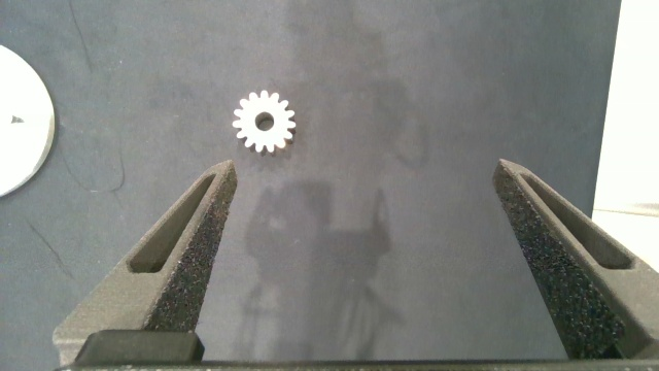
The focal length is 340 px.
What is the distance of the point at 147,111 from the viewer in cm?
29.0

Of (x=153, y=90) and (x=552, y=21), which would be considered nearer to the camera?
(x=153, y=90)

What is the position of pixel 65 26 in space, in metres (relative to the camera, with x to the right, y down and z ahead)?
(-0.227, -0.135, 0.280)

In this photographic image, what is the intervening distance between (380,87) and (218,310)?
25.4cm

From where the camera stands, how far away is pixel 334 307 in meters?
0.315

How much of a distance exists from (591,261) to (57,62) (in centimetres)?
37.7

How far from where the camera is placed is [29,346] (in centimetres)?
28.3

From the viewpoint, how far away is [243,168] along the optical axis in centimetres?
30.1

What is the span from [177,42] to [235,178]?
22.5cm

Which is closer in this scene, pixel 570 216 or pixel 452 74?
pixel 570 216

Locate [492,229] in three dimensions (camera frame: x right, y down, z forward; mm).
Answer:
(158, 43, 333)

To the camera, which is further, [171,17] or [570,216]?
[171,17]

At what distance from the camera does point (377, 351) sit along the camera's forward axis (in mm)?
322

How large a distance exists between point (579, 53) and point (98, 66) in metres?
0.458

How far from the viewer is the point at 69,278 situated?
0.285 metres

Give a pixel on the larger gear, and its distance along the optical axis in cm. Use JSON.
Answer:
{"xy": [266, 122], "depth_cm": 28.7}

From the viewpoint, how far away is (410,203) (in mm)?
321

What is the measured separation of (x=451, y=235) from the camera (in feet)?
1.075
